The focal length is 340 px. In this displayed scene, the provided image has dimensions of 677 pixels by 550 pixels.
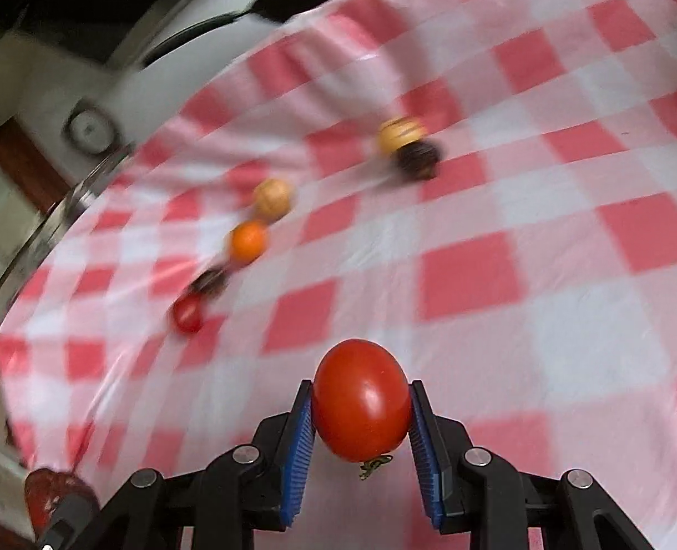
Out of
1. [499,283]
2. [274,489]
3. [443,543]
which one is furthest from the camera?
[499,283]

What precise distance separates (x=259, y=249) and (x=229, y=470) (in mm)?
268

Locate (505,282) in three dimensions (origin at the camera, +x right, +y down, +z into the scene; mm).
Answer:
(84, 3, 158)

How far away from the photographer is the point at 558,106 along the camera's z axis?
22.5 cm

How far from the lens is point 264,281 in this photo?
28.8cm

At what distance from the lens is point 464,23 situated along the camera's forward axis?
0.228 m

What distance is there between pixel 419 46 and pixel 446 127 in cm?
8.6

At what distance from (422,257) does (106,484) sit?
342mm

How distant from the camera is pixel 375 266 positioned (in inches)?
8.74

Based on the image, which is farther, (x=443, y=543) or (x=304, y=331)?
(x=304, y=331)

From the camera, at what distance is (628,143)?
0.170 m

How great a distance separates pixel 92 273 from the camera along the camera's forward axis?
1.169 feet

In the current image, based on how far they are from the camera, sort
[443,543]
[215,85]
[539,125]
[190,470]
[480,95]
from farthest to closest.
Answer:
[215,85]
[480,95]
[539,125]
[190,470]
[443,543]

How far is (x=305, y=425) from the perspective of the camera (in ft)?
0.302

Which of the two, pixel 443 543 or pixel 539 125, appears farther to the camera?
pixel 539 125

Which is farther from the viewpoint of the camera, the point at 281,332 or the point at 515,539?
the point at 281,332

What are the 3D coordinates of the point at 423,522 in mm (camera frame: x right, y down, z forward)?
(31, 92, 100)

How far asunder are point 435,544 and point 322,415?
67mm

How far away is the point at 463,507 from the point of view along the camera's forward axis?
57 mm

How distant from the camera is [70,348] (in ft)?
1.017

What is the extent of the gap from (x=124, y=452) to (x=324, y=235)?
0.272 metres

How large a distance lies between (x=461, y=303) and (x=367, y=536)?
0.389ft

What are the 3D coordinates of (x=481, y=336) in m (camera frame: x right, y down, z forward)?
(0.066, 0.027, 0.145)
